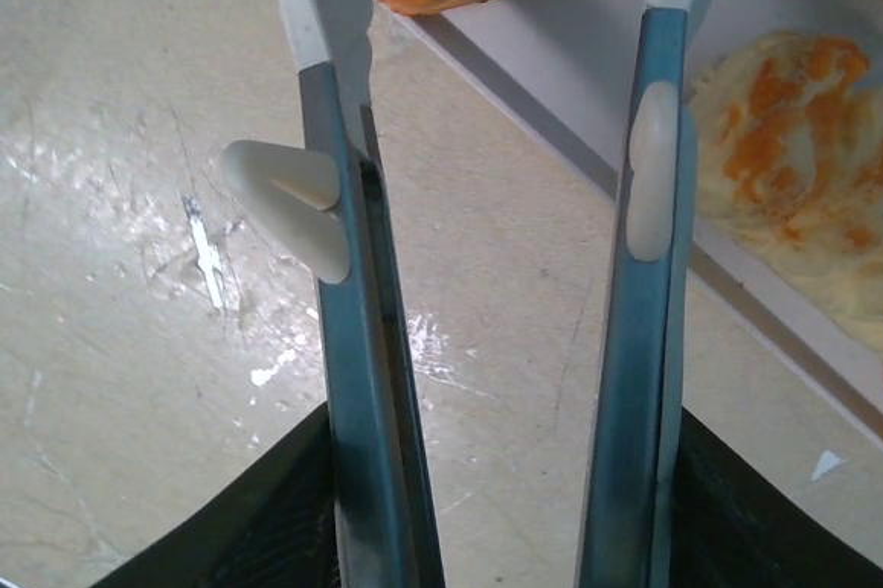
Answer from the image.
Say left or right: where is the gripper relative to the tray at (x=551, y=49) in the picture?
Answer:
Left.
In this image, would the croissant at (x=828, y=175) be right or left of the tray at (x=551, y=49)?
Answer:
Right.
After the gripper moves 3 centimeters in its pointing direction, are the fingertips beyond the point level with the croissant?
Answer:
No.
